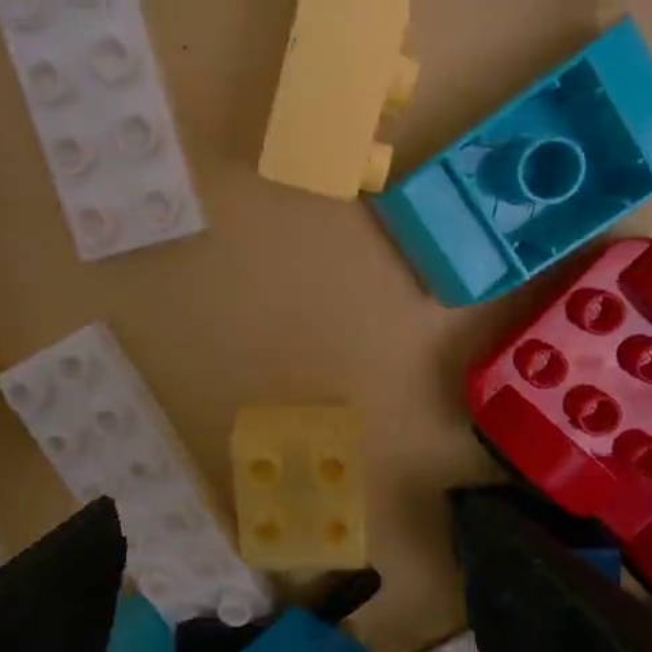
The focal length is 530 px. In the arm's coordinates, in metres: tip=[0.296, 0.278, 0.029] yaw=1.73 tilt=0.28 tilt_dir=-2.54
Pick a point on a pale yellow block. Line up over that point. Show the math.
Pale yellow block: pixel (348, 74)
Going straight down, the gripper lands at: (311, 445)
Gap right in the image ≈ 0.009 m
Gap up in the image ≈ 0.079 m
Image right, in the arm's axes = (cos(yaw), sin(yaw)) = (cos(1.73), sin(1.73)) = (-0.159, 0.987)
Image up, in the arm's axes = (-sin(yaw), cos(yaw)) = (-0.987, -0.159)
Move = gap right * image right + gap up * image up = 0.009 * (-0.159, 0.987) + 0.079 * (-0.987, -0.159) = (-0.079, -0.004) m
New position = tip + move = (0.296, 0.278) + (-0.079, -0.004) = (0.217, 0.274) m
Length of the move = sqrt((-0.079)^2 + (-0.004)^2) = 0.079 m
Lined up already (within 0.02 m)? 0.079 >= 0.02, so no
